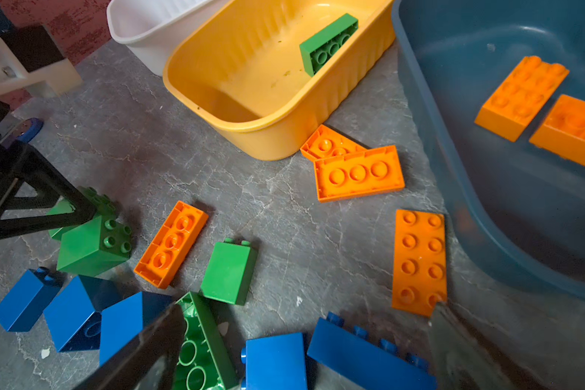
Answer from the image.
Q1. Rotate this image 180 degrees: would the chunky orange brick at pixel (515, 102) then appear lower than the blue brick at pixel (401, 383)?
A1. Yes

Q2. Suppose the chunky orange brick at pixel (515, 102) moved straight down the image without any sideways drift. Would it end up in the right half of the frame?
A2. Yes

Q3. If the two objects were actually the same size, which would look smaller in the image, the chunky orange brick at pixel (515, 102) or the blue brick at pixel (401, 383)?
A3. The chunky orange brick

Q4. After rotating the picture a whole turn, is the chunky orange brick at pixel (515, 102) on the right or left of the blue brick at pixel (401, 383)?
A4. Right

